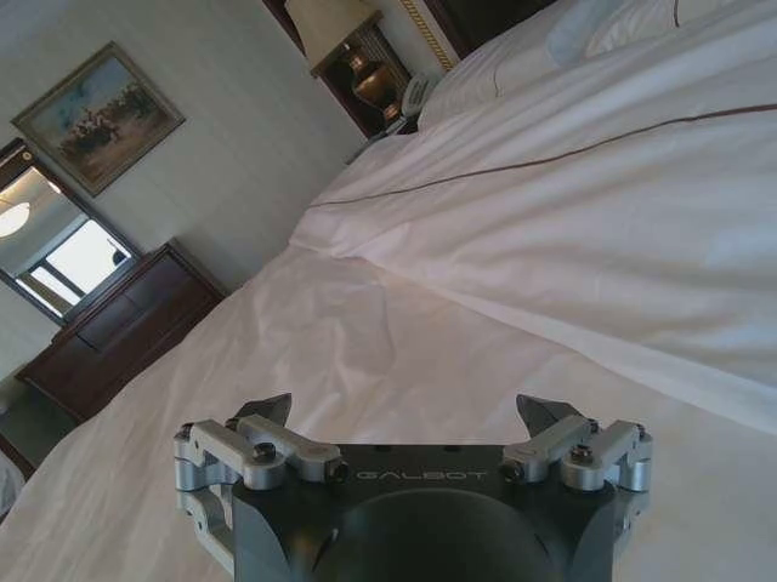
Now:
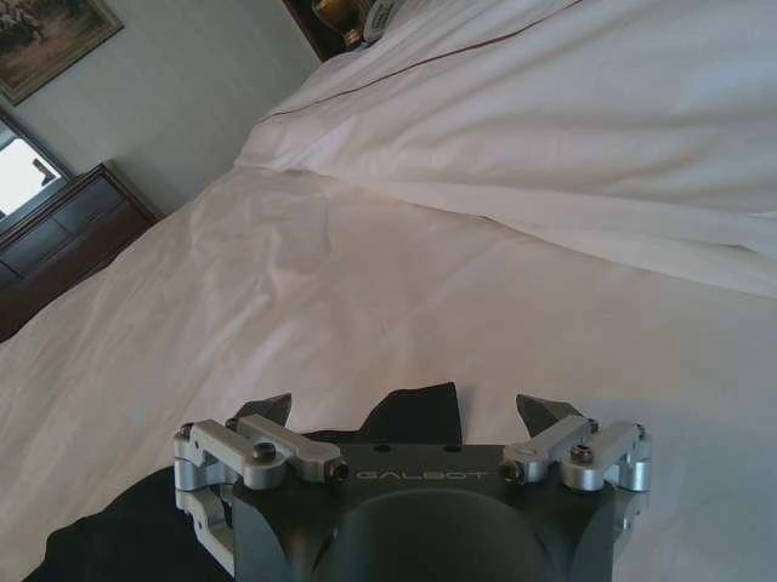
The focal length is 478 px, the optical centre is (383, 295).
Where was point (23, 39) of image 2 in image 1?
[102, 140]
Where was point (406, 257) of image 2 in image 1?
[467, 366]
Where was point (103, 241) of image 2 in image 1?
[169, 313]
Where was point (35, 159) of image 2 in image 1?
[109, 240]
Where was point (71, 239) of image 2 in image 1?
[141, 313]
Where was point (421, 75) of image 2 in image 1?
[468, 190]
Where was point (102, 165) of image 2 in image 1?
[168, 244]
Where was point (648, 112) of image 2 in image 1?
[681, 264]
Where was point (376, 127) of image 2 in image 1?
[430, 238]
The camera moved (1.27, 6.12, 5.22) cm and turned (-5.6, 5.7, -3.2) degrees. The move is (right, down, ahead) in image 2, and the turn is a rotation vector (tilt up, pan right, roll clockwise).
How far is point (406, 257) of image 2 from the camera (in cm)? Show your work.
Match in image 1: (467, 366)
Lens distortion: small
Corrected for the turn = (467, 366) rotated by (5.6, -5.7, 3.2) degrees = (415, 321)
Disparity in y = 321 - 257 = 64 px
Pixels from centre = 321 - 295 = 26 px
Depth = (focal length * move down - pixels from centre * move ahead) / disparity = (478 * 6.12 - 26 * 5.22) / 64 = (2925.36 - 135.72) / 64 = 2789.64 / 64 = 43.6 cm
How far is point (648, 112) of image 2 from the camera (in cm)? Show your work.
Match in image 1: (681, 264)
Lens distortion: small
Corrected for the turn = (681, 264) rotated by (5.6, -5.7, 3.2) degrees = (623, 234)
Disparity in y = 234 - 112 = 122 px
Pixels from centre = 234 - 295 = -61 px
Depth = (focal length * move down - pixels from centre * move ahead) / disparity = (478 * 6.12 - (-61) * 5.22) / 122 = (2925.36 - (-318.42)) / 122 = 3243.78 / 122 = 26.6 cm
